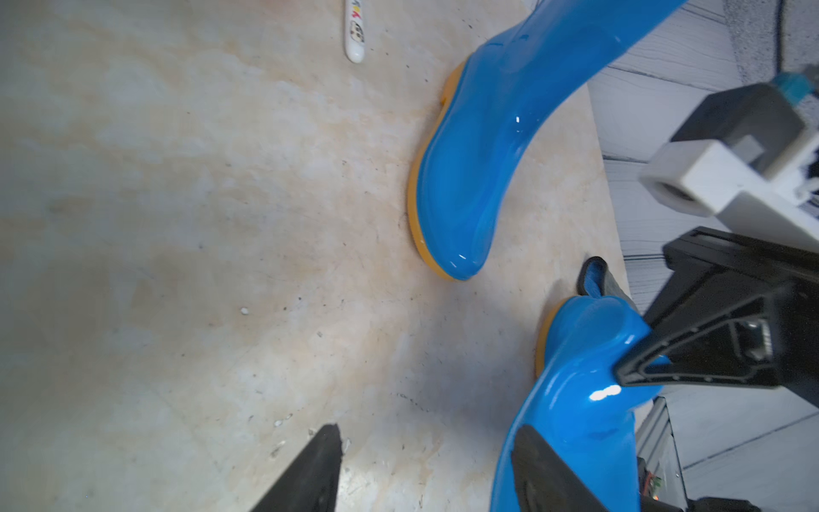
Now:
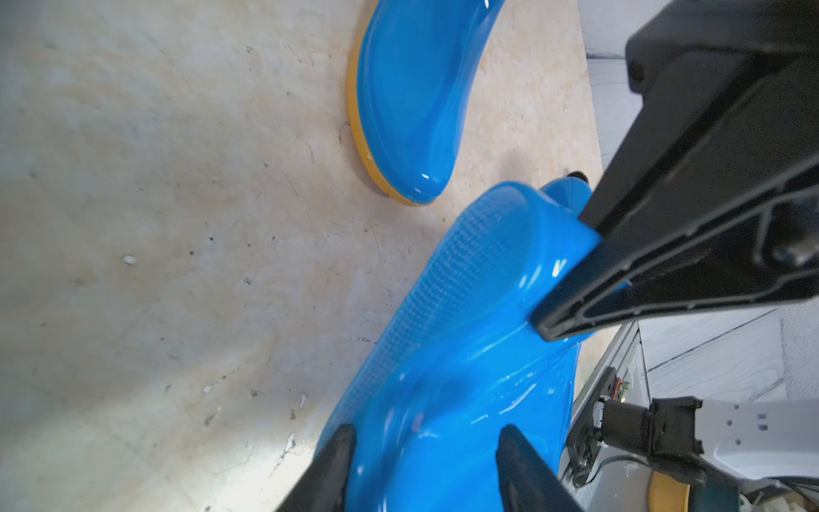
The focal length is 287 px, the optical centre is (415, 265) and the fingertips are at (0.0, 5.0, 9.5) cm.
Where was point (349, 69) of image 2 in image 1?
[411, 174]
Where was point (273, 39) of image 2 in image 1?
[360, 155]
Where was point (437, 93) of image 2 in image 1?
[480, 195]
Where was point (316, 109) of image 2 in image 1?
[384, 203]
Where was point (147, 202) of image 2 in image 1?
[263, 269]
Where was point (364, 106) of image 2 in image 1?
[421, 203]
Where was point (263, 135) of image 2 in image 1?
[345, 222]
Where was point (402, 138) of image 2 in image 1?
[449, 228]
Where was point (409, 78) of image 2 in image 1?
[458, 184]
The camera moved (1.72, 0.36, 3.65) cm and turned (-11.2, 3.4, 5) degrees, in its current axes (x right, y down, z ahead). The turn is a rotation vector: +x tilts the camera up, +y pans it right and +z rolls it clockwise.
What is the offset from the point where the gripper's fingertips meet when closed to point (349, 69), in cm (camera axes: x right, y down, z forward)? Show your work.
In image 1: (411, 174)
Lens distortion: small, but non-square pixels can throw off triangulation
Depth by eye ~ 18.9 cm
Right of the camera ~ -4.4 cm
Down from the camera ~ -12.2 cm
Offset = (right, down, depth) - fingertips = (-4.4, -12.2, 18.9) - (0.0, 5.0, 9.5) = (-4.4, -17.2, 9.4) cm
Between the fingers? no
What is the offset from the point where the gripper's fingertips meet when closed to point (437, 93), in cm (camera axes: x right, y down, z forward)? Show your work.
In image 1: (480, 195)
Lens distortion: small, but non-square pixels can throw off triangulation
Depth by eye ~ 18.0 cm
Right of the camera ~ 1.4 cm
Down from the camera ~ -10.2 cm
Offset = (right, down, depth) - fingertips = (1.4, -10.2, 18.0) - (0.0, 5.0, 9.5) = (1.4, -15.2, 8.5) cm
Between the fingers? no
